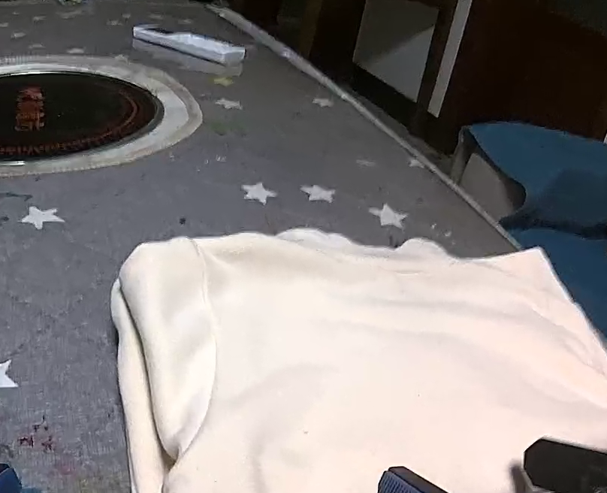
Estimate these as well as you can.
Q1. Estimate how far from the lens the spot at pixel (475, 173) is.
Options: 1.250 m | 2.441 m | 0.641 m | 4.763 m
A1. 1.250 m

Q2. Would you say the spot at pixel (31, 59) or the spot at pixel (154, 176) is farther from the camera?
Options: the spot at pixel (154, 176) | the spot at pixel (31, 59)
A2. the spot at pixel (31, 59)

Q3. Camera-to-spot at pixel (406, 246) range?
Options: 0.342 m | 1.270 m | 2.448 m | 0.659 m
A3. 0.342 m

Q4. Does the spot at pixel (215, 76) lie farther from the camera than the spot at pixel (309, 163)?
Options: Yes | No
A4. Yes

Q5. How distant is the spot at pixel (475, 173) from the spot at pixel (154, 176)?
Options: 1.994 m | 1.026 m
A5. 1.026 m

Q6. Checking: how far is the spot at pixel (224, 269) from my camera right now?
Options: 0.246 m | 0.143 m
A6. 0.246 m

Q7. need distance the spot at pixel (309, 163) to the spot at pixel (224, 269)
Options: 0.208 m | 0.024 m | 0.101 m | 0.049 m
A7. 0.208 m

